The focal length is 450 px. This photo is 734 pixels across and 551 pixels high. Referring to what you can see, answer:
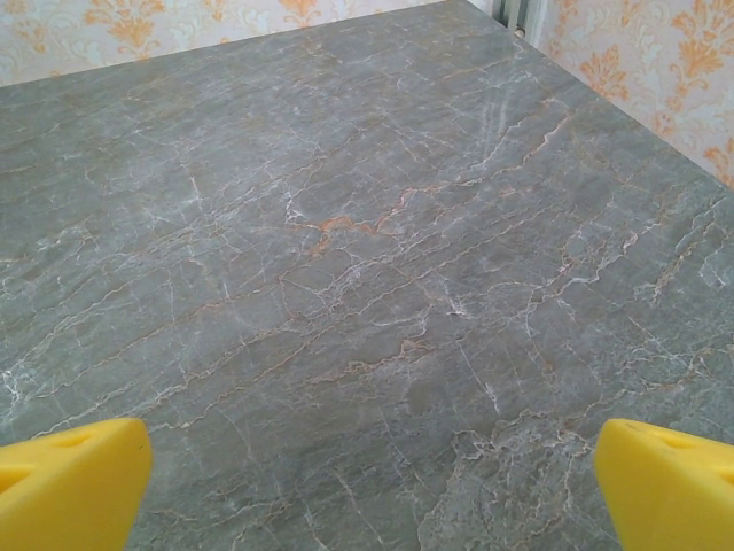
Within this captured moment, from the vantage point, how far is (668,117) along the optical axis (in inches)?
12.68

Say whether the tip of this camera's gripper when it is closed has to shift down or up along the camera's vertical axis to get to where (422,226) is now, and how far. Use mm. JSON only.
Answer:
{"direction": "up", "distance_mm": 58}

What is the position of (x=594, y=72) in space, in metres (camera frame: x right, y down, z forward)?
(0.189, -0.169, 0.377)

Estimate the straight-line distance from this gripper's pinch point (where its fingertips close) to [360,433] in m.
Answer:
0.072

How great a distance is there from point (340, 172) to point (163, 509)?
18.4 centimetres

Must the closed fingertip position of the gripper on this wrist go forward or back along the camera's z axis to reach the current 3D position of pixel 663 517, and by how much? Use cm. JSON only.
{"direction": "back", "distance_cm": 2.0}

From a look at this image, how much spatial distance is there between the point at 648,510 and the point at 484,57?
0.340m

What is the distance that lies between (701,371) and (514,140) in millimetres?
162

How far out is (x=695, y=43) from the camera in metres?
0.289

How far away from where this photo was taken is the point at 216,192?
25.6 centimetres

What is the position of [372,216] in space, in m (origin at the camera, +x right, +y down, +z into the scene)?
(0.000, -0.029, 0.236)

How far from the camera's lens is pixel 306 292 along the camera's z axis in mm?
205

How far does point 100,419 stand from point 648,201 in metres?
0.272

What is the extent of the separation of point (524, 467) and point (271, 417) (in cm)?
9.2

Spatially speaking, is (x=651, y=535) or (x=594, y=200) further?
(x=594, y=200)

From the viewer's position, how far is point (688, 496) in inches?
2.69

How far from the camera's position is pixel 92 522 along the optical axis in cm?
7.6

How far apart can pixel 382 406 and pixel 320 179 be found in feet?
0.463

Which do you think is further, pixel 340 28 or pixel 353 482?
pixel 340 28

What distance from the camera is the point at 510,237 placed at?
221mm

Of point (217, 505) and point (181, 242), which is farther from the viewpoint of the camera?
point (181, 242)

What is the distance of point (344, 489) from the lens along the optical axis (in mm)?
150

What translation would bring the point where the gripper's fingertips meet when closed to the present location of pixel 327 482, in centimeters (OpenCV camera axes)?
(-1.5, 3.6, 5.8)

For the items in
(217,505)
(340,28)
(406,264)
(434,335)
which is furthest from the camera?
(340,28)

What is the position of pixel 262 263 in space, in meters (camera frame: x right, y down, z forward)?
(-0.053, -0.004, 0.218)

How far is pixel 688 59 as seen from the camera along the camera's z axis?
29.6 centimetres

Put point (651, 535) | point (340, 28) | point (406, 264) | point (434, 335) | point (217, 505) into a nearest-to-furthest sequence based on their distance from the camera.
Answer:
point (651, 535), point (217, 505), point (434, 335), point (406, 264), point (340, 28)
